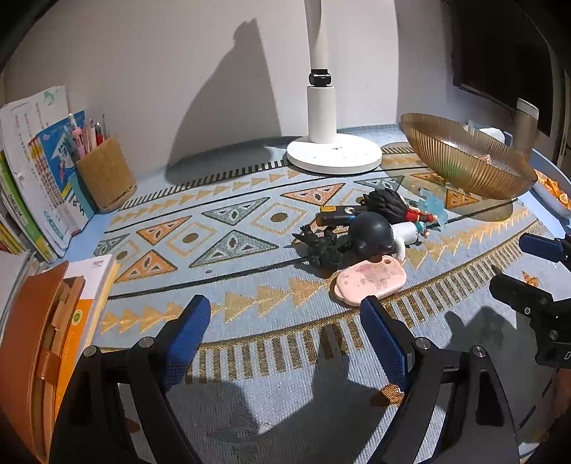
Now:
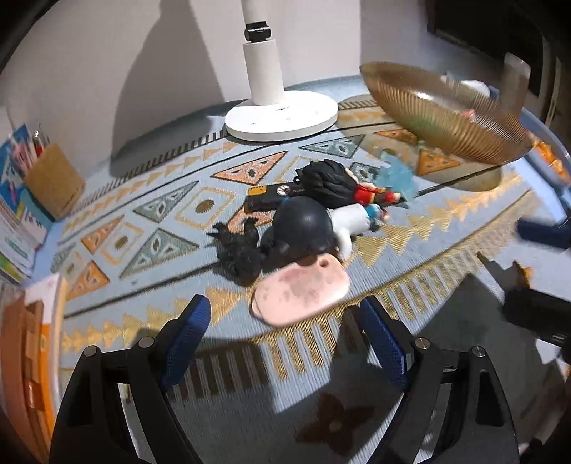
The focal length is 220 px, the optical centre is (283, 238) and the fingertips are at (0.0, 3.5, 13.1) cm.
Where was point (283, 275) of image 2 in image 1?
[358, 268]
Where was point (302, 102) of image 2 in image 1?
[353, 144]
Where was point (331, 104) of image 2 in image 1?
[376, 148]
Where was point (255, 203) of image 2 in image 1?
[328, 217]
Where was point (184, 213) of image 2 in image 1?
[260, 220]
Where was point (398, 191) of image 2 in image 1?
[434, 217]
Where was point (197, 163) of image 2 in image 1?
[265, 183]
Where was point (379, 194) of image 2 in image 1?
[423, 215]
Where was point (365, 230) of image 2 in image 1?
[413, 242]
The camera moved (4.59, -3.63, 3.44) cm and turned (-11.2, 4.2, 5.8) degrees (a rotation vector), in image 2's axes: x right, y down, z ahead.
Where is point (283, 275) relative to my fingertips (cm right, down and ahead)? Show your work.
Match in image 1: (358, 268)
Lens distortion: too large to triangulate
Depth by eye ~ 12.8 cm
Right of the camera = (x - centre x) * depth / focal length = (283 - 283) * 12.8 / 220 = 0.0 cm
Down from the camera = (y - centre y) * depth / focal length = (275 - 238) * 12.8 / 220 = 2.2 cm
From the fingertips = (right, down, depth) - fingertips = (0.0, 2.2, 12.8) - (0.0, 3.5, 13.1) = (0.0, -1.3, -0.3) cm
Between the fingers? maybe
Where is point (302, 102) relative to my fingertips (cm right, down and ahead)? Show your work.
Match in image 1: (353, 144)
Lens distortion: too large to triangulate
Depth by eye ~ 26.5 cm
Right of the camera ~ 2.8 cm
Down from the camera ~ -19.0 cm
From the fingertips = (right, down, depth) - fingertips = (2.8, -19.0, 26.5) - (0.0, 3.5, 13.1) = (2.8, -22.5, 13.4) cm
Between the fingers? no
